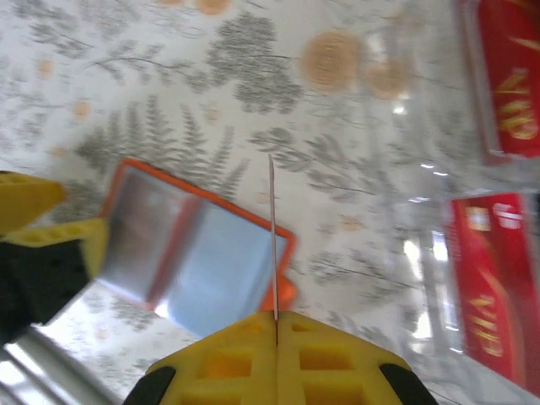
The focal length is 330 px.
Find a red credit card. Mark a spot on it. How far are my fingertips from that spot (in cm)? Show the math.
Where the fingertips would meet: pixel (276, 327), depth ~ 9.3 cm
Red credit card: pixel (488, 232), depth ~ 14.9 cm
Ahead = object depth - fingertip depth = 14.9 - 9.3 = 5.6 cm
Right of the fingertips ~ 9.7 cm
Down from the fingertips ~ -2.2 cm
Straight-line distance = sqrt(ahead**2 + right**2 + down**2) = sqrt(5.6**2 + 9.7**2 + (-2.2)**2) = 11.4 cm
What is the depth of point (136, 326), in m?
0.266
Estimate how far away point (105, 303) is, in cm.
27.5
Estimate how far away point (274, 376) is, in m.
0.060
